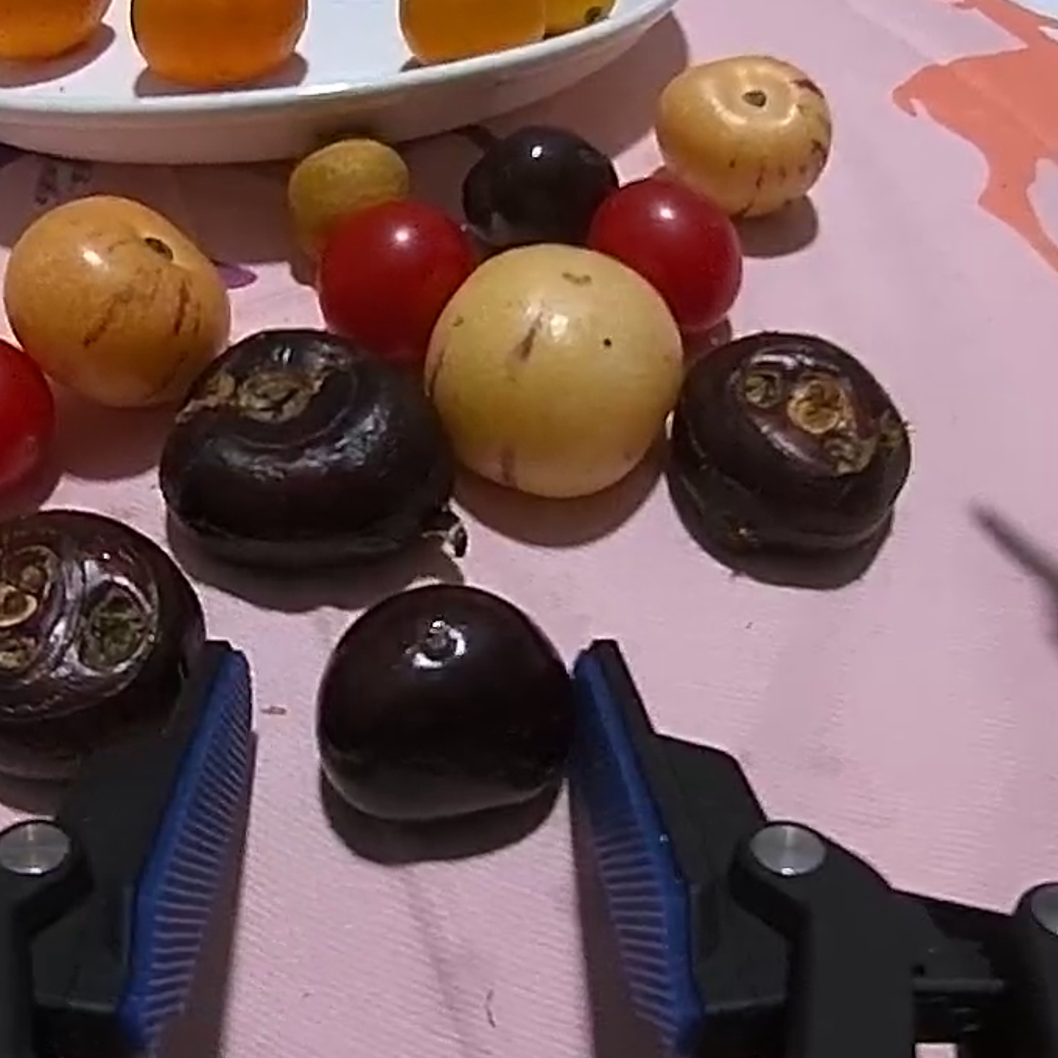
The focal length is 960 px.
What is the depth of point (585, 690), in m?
0.11
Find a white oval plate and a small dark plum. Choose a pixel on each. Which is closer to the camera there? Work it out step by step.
White oval plate: pixel (265, 129), depth ≈ 19.1 cm
Small dark plum: pixel (442, 725), depth ≈ 10.7 cm
Compare the depths: 10.7 < 19.1
Answer: small dark plum
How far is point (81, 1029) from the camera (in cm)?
6.1
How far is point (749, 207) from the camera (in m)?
0.20
